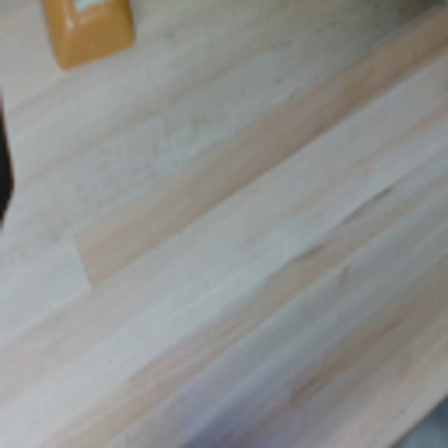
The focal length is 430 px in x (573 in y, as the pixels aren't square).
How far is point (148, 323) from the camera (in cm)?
34.8
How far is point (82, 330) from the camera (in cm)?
32.4
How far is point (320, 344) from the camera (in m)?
0.45
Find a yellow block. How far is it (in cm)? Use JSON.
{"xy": [92, 26], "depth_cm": 24.5}
